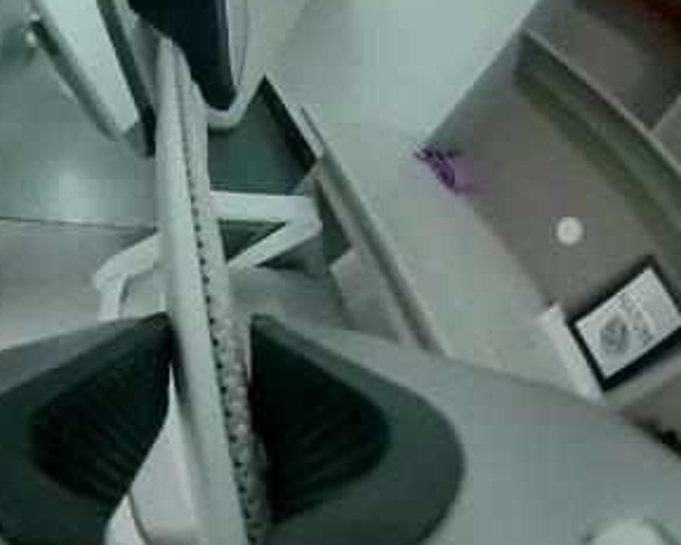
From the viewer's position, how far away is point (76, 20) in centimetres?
7.5

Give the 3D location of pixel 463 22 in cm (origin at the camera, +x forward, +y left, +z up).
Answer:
(78.5, -35.5, 58.4)

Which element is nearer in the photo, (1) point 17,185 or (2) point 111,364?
(2) point 111,364

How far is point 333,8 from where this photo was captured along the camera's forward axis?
105.6cm

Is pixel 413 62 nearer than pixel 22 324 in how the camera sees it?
No

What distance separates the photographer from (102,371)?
70 mm

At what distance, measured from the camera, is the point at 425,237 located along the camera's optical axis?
60.4cm

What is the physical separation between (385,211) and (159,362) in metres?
0.502

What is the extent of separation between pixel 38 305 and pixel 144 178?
44.8cm

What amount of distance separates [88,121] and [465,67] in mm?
1038

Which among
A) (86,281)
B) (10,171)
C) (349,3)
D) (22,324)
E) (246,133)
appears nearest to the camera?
(10,171)

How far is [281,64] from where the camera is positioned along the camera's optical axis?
4.195ft

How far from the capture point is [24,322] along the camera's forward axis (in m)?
0.692

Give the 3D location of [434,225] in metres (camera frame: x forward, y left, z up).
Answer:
(0.646, -0.163, 0.075)

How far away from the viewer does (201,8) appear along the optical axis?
4.76 inches

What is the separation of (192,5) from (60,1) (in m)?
0.069

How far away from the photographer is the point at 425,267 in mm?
552

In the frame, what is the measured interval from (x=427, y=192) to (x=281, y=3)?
25.90 inches

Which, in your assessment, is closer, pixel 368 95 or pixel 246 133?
pixel 368 95

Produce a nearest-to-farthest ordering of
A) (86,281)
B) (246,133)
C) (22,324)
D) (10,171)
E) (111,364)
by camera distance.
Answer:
1. (111,364)
2. (10,171)
3. (22,324)
4. (86,281)
5. (246,133)

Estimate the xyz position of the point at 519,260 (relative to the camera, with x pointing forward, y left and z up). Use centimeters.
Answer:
(80.7, -38.4, 0.9)

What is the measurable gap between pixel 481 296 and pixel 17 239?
921 mm

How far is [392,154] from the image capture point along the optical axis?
2.353 feet
